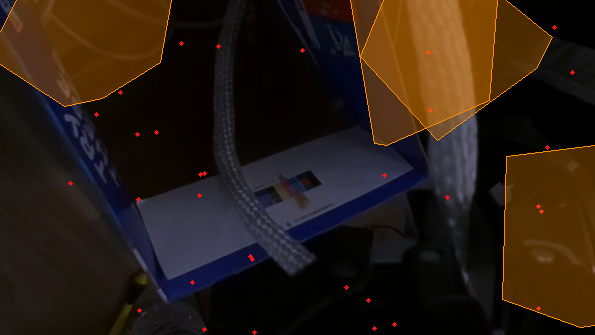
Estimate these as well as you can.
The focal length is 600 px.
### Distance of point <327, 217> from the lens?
33.6 cm

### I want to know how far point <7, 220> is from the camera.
48.5 cm

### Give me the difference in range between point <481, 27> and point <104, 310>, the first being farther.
87.2 cm

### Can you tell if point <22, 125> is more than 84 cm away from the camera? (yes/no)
No

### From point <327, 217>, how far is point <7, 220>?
28.3 cm

